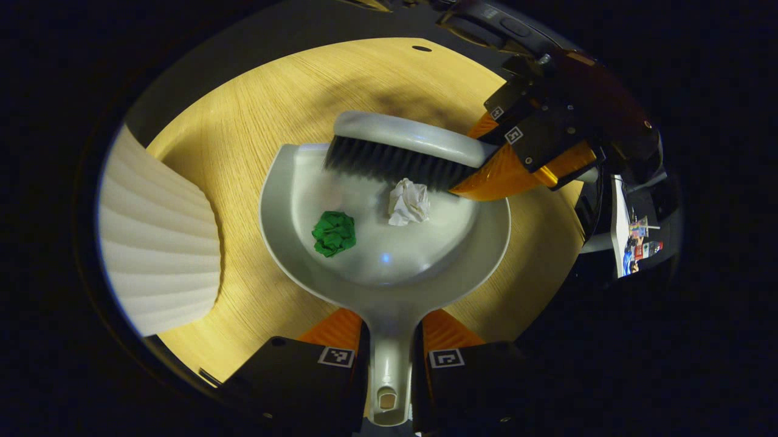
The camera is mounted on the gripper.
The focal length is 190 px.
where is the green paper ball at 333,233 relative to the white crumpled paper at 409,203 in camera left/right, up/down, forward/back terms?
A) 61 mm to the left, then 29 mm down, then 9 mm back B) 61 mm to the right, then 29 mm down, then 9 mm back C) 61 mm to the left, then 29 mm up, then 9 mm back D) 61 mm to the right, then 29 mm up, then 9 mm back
A

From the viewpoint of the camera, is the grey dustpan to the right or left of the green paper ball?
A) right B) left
A

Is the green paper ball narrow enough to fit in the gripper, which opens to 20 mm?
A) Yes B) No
B

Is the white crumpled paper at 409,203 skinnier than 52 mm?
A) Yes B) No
A

